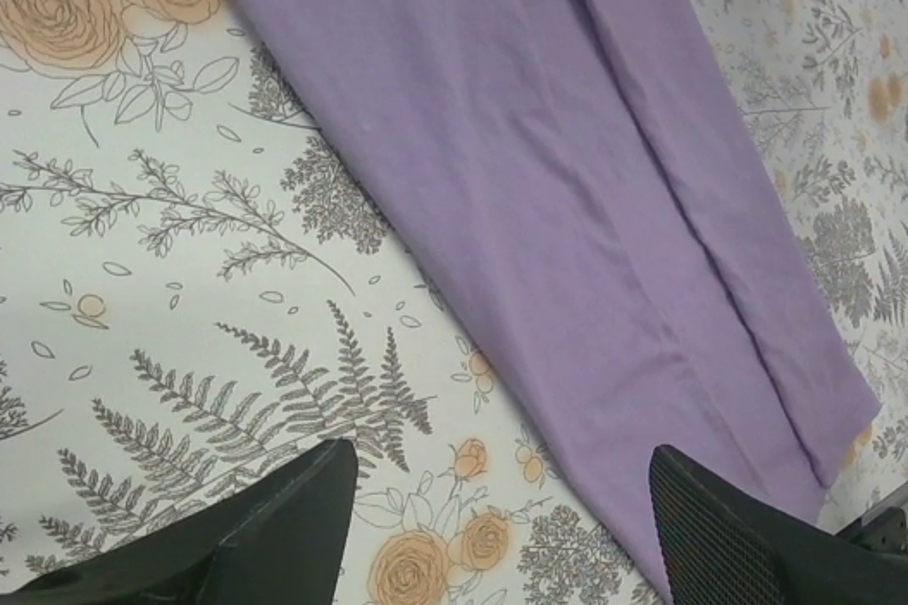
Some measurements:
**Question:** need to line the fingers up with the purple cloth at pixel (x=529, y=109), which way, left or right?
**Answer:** Right

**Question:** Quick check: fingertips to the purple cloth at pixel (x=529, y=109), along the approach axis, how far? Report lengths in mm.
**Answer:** About 217 mm

